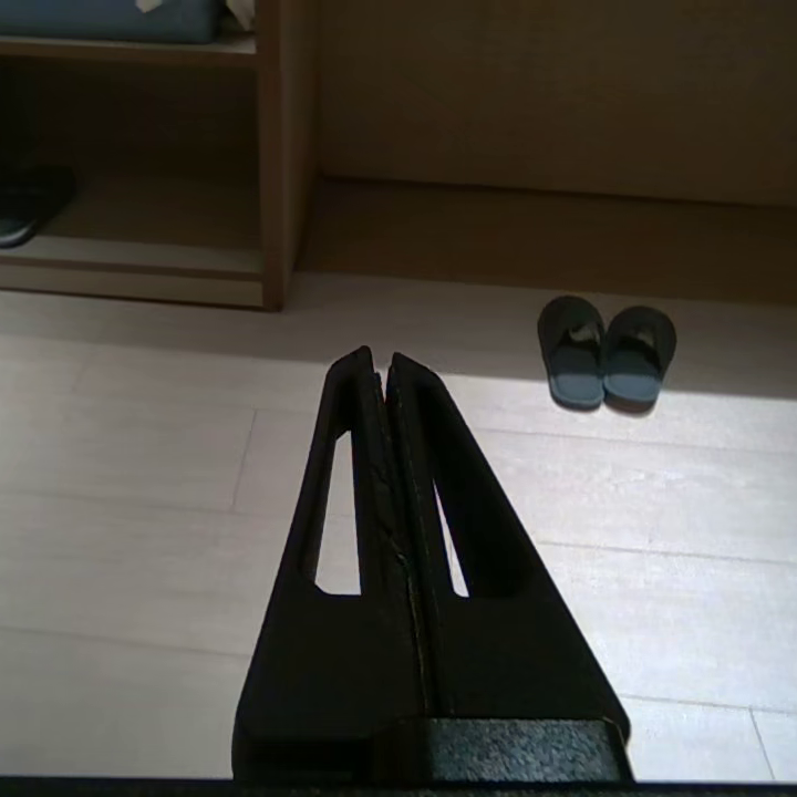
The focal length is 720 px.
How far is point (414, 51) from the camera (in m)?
1.437
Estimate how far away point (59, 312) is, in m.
1.233
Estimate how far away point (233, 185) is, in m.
1.442
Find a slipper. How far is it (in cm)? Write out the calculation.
Position in the image: (571, 322)
Endpoints: (541, 353), (601, 353)
Size in pixels = 601 - 541 = 60 px
True size ≈ 9.6 cm
Depth = focal length * true size / size in pixels = 720 * 9.6 / 60 = 115.2 cm
